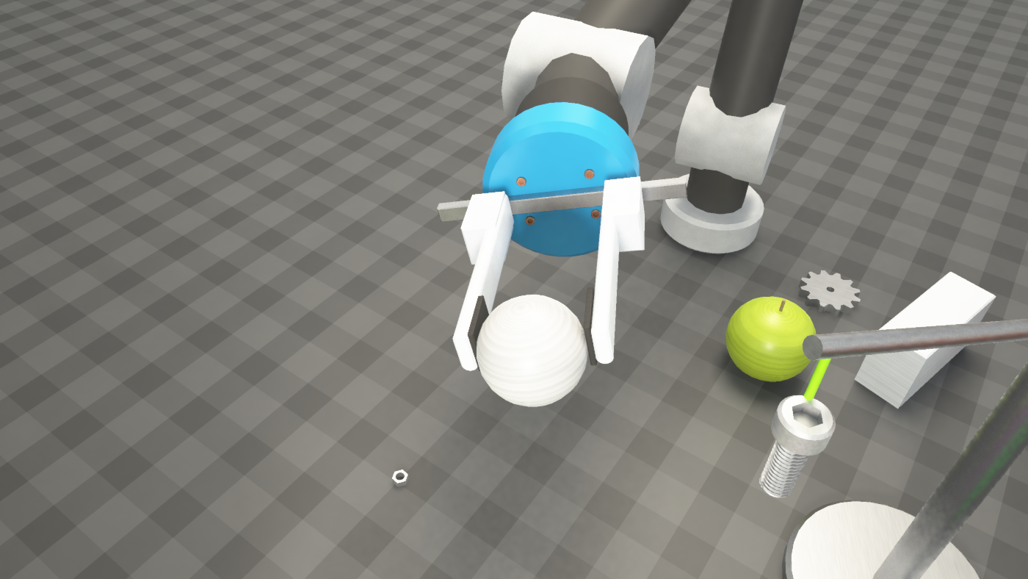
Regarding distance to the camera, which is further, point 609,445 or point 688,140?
point 688,140

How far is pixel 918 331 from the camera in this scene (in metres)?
0.25

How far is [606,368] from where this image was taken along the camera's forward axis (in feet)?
1.96

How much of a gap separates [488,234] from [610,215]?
56 mm

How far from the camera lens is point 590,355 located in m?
0.28

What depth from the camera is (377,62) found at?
38.93 inches

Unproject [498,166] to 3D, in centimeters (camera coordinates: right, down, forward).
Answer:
(-0.7, -6.1, 36.8)

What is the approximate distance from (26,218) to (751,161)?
687mm

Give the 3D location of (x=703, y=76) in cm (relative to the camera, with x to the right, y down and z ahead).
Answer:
(24.8, -27.8, 97.6)

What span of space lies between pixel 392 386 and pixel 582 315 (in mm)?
174

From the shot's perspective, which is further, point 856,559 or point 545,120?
point 856,559

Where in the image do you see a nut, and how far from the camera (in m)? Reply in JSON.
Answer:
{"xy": [398, 475], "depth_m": 0.519}

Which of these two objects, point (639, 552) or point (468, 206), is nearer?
point (468, 206)

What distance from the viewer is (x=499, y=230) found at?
0.35m

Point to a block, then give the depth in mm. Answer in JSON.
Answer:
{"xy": [922, 365], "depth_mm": 539}

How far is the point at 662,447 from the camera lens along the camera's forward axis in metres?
0.54

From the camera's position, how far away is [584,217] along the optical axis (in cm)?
37.9

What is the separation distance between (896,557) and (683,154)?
368 mm

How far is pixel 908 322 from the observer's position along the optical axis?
1.835 ft
